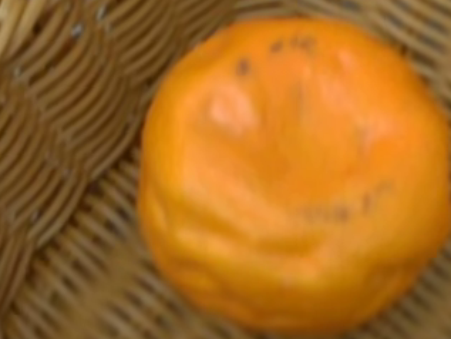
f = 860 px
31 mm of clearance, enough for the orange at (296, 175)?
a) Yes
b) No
b
